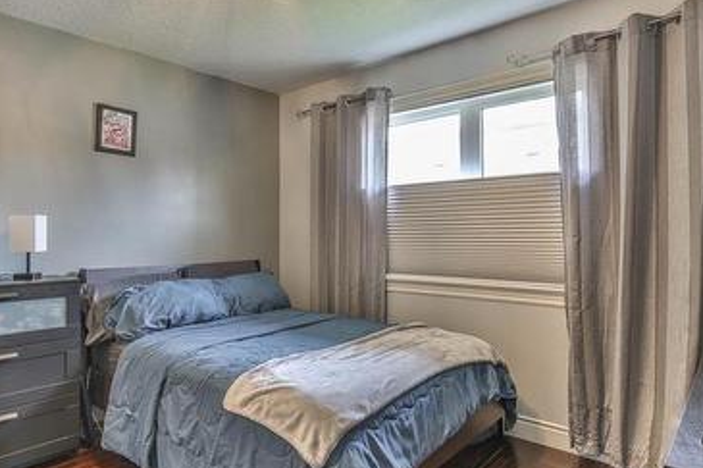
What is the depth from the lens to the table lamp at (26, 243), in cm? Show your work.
Opposite edges: (28, 214), (31, 280)
Physical size across the view ≈ 33.9 cm
Size in the image = sqrt((31 - 28)^2 + (280 - 214)^2) = 66 px
Focal length ≈ 450 px
Depth = focal length * physical size / size in the image = 450 * 33.9 / 66 = 231.1 cm
